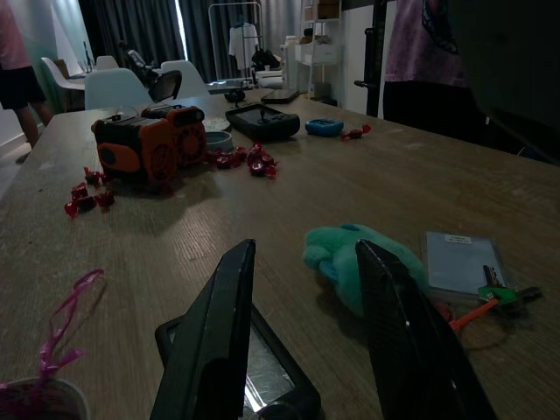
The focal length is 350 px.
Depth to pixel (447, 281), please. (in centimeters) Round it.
27 centimeters

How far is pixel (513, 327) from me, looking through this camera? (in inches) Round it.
9 inches

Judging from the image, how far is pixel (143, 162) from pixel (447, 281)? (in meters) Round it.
0.38 meters

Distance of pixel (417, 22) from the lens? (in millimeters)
937 millimeters

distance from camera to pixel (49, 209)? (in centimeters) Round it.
43 centimeters

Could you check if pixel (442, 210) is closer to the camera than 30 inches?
Yes

